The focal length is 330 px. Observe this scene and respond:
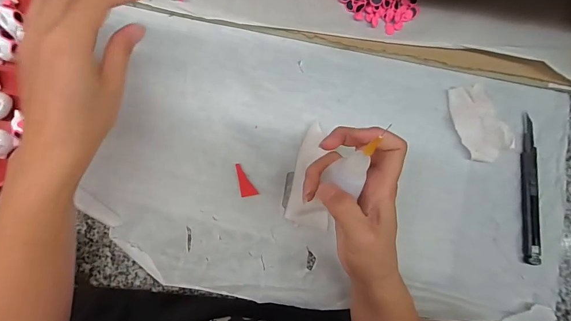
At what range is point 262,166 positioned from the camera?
322 millimetres

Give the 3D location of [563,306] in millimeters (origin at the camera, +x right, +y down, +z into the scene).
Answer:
(298, 157, 364)

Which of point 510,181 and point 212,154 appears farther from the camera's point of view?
point 510,181

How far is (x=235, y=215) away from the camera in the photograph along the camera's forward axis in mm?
311

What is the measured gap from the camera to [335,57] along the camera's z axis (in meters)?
0.346

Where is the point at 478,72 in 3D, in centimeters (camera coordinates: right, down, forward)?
(21.0, -9.6, 36.5)

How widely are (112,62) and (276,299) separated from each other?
0.247 m

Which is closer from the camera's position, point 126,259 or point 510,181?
point 126,259

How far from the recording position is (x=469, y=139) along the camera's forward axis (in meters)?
0.357

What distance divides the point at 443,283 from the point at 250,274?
197 millimetres

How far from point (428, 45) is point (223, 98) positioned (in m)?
0.220

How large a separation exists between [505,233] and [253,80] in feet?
1.021

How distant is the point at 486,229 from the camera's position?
0.356m

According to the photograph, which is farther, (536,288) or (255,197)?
(536,288)

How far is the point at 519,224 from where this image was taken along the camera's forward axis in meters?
0.361

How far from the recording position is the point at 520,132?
14.58 inches

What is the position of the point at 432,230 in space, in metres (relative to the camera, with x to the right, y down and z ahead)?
(0.149, 0.071, 0.338)

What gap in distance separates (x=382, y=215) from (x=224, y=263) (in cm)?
15.9

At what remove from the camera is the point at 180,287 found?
0.300 m

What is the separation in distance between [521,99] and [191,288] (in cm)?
41.4

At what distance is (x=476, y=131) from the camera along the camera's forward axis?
1.183 feet
